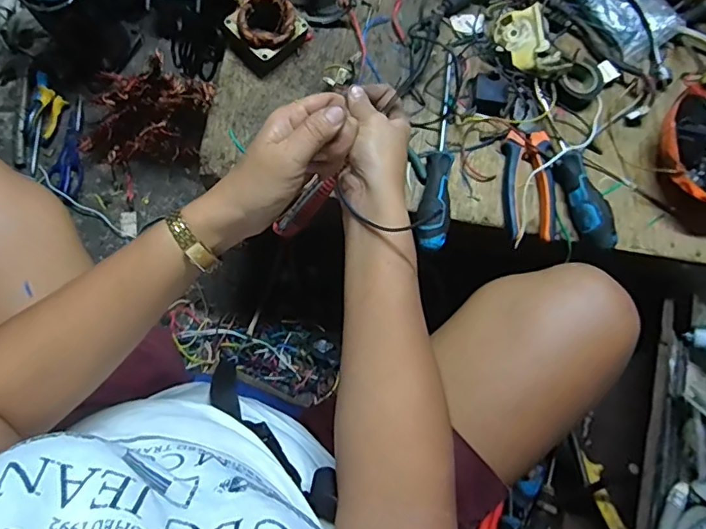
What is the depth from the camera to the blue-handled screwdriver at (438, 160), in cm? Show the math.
Edges: (448, 53), (435, 251)
Actual span across the view ≈ 22.5 cm
Span in the image = √((448 - 435)² + (251 - 53)²) = 198 px
Focal length ≈ 500 px
Depth = focal length × actual span / span in the image = 500 × 22.5 / 198 = 56.8 cm
